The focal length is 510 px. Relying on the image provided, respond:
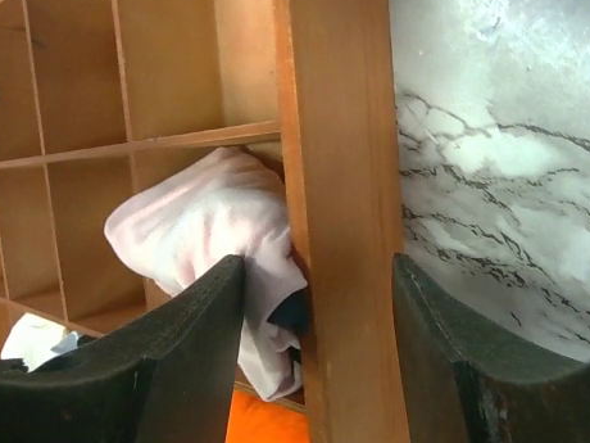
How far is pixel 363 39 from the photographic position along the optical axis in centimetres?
15.5

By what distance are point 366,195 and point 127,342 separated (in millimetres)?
90

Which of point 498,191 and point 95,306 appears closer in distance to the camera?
point 498,191

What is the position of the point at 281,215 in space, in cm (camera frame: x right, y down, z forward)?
(-0.4, -0.2, 15.3)

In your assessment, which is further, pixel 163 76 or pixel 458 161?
pixel 163 76

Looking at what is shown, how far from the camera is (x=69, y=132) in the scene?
262 millimetres

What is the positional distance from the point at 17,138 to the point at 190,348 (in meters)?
0.285

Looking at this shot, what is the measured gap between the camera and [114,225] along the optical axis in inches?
7.52

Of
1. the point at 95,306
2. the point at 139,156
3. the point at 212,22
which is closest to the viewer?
the point at 139,156

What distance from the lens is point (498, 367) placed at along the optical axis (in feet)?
0.214

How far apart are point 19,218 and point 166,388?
0.285 metres

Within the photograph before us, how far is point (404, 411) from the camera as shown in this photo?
0.583 feet

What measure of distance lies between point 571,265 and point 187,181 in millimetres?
129

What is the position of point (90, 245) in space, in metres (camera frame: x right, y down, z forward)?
(-0.106, 0.012, 0.272)

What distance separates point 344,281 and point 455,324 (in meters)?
0.064

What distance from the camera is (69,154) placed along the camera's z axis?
23.9cm

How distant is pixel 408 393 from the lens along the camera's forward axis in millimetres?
114

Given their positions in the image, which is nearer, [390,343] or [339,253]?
[339,253]

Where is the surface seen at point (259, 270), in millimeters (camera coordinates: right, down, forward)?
(-10, 14, 145)

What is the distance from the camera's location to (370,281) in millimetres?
160

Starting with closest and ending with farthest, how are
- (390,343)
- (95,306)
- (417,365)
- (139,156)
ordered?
(417,365), (390,343), (139,156), (95,306)

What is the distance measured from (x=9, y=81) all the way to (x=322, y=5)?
25.4 centimetres

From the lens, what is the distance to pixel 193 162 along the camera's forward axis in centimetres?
21.2
